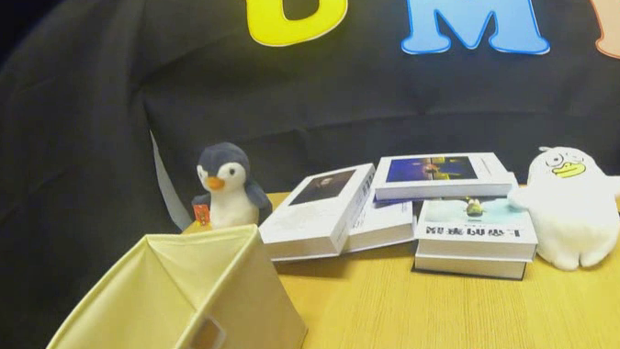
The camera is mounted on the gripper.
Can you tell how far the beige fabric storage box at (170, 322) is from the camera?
0.339m.
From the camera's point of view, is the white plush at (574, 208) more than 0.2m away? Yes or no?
Yes.
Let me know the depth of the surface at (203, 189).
1.070m.
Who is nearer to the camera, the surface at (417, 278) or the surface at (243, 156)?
The surface at (417, 278).
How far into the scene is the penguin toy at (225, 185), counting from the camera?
0.542m.
